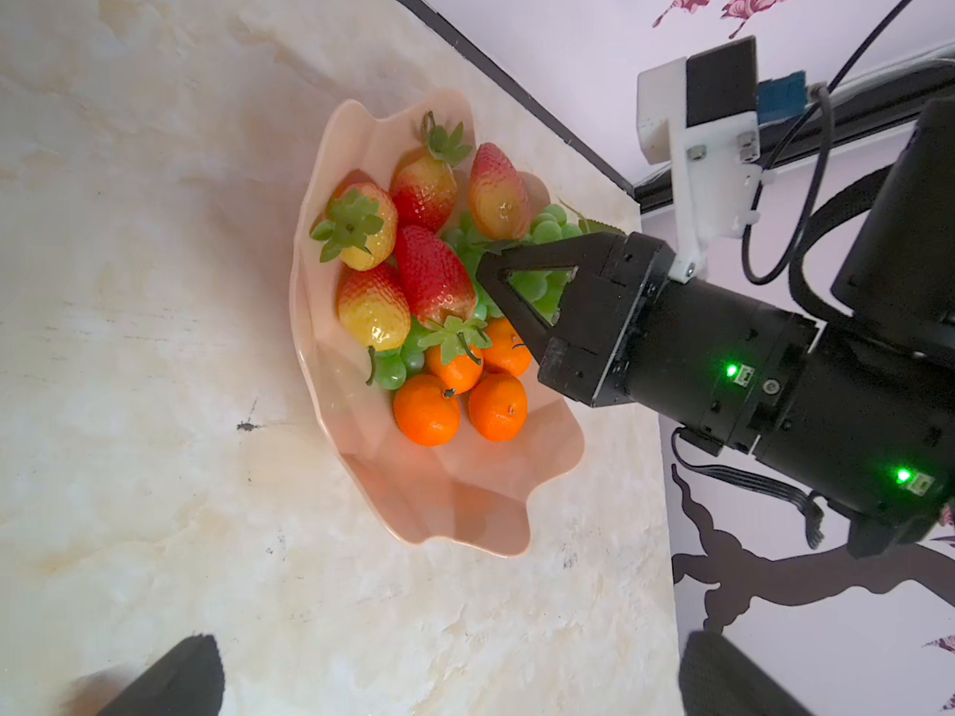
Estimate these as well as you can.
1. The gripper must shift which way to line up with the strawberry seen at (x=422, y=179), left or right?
left
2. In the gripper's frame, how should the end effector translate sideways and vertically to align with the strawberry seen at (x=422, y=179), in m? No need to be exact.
0.01m left, 0.06m up
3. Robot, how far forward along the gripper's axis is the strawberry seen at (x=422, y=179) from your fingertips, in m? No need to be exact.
0.23m
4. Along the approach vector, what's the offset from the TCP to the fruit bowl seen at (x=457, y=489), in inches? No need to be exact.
7in
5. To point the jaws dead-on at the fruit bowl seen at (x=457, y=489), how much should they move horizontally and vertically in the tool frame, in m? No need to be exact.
0.01m right, 0.10m down
